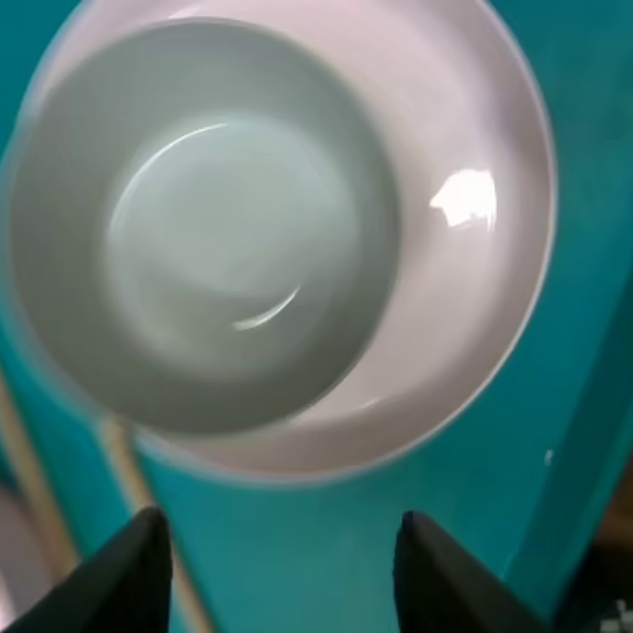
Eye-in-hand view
**Which way, right or left, should the bowl @ (199, 235) be pushed, as seen from the camera, to bring it to the middle of the picture?**
right

**Suppose someone pokes the white plate @ (424, 55) so it slides left in the picture; does it go toward the centre or away from the centre of the frame?**
toward the centre

